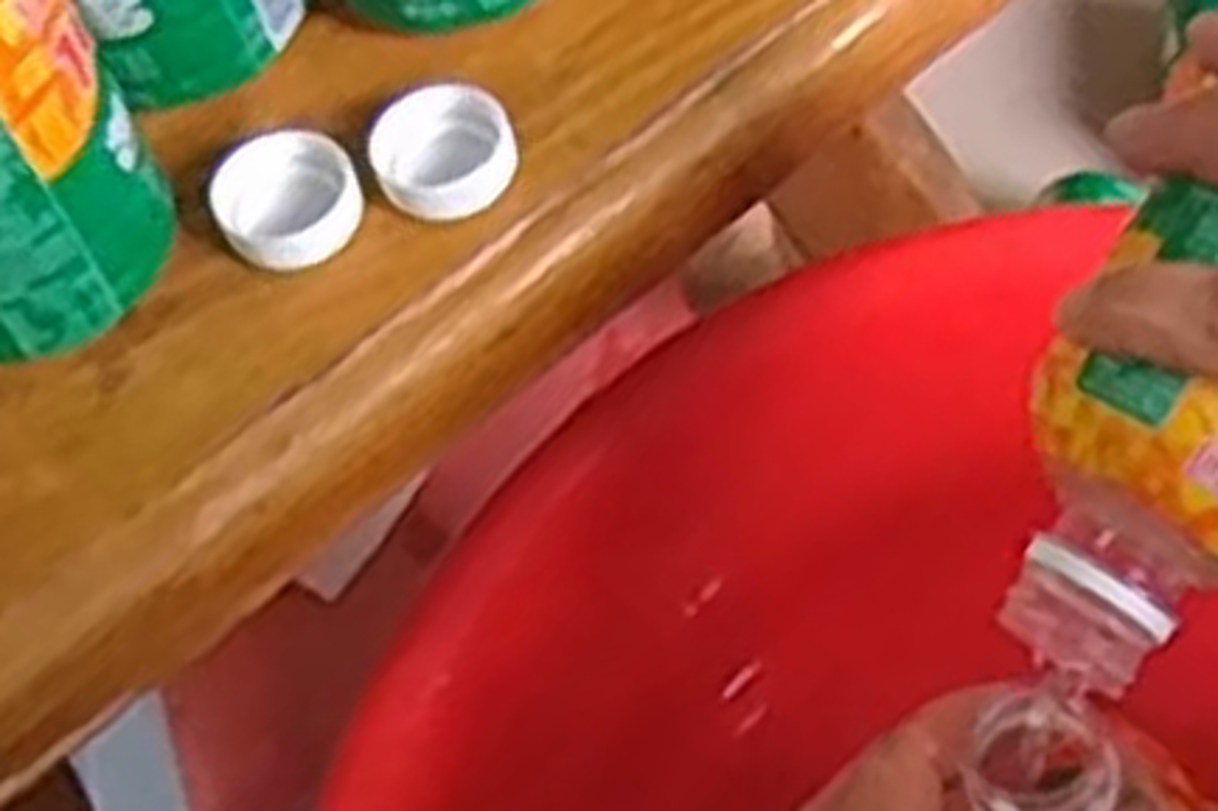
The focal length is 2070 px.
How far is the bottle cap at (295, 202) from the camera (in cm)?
48.0
